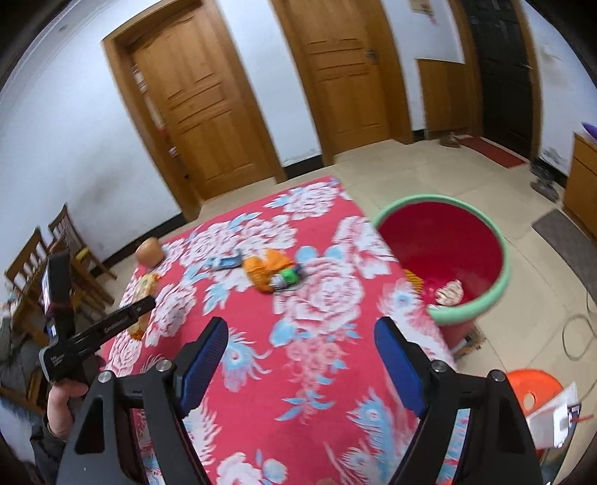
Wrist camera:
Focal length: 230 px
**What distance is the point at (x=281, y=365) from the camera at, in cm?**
22.6 cm

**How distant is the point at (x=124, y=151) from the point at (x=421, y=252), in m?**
2.131 m

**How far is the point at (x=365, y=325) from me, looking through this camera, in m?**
0.231 m

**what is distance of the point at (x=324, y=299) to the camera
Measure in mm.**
272 mm

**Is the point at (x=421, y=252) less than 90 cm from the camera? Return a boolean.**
True

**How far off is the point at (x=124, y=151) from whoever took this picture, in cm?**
133.5 cm

